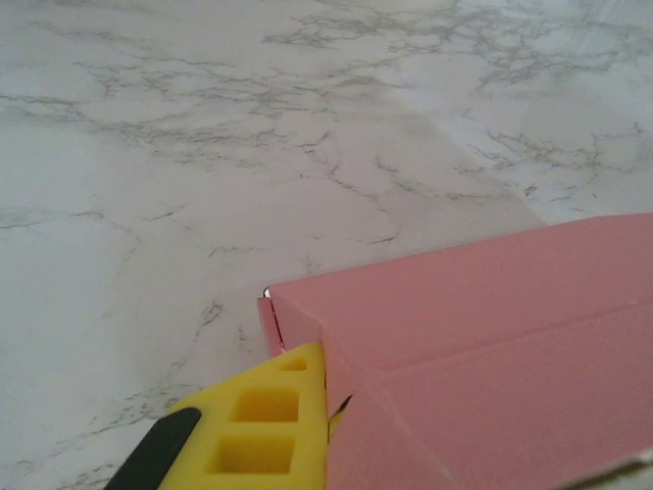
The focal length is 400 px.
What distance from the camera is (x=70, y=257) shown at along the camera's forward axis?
20.9 cm

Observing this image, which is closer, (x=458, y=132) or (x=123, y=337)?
(x=123, y=337)

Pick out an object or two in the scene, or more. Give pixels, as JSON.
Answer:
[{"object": "box", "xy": [490, 337]}]

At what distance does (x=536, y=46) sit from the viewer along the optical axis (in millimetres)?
412

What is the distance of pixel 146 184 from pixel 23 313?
96mm

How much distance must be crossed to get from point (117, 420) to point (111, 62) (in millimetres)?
280

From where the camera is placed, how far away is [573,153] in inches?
12.11

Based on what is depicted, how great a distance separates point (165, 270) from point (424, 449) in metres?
0.181

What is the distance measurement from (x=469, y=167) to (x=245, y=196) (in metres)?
0.159

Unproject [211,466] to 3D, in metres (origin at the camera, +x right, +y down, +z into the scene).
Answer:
(-0.016, 0.031, 0.056)

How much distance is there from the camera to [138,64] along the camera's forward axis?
0.319 m

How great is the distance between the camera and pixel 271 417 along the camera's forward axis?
7.3cm

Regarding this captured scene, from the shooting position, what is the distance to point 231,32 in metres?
0.364

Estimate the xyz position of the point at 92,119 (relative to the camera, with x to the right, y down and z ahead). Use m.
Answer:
(-0.162, -0.086, 0.275)

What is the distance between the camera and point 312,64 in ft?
1.132

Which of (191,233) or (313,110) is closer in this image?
(191,233)

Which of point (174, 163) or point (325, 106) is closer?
point (174, 163)

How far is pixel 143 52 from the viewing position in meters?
0.330
